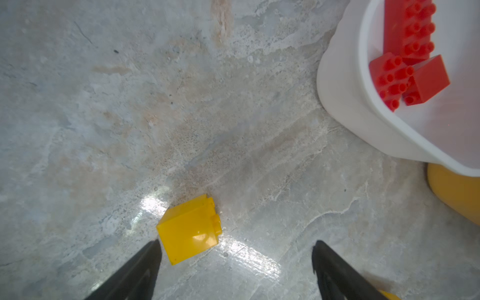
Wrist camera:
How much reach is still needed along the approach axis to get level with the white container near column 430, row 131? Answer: about 10.6 cm
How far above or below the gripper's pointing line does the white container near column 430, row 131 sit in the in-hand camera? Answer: up by 2.7 cm
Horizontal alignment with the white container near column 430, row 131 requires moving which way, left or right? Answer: right
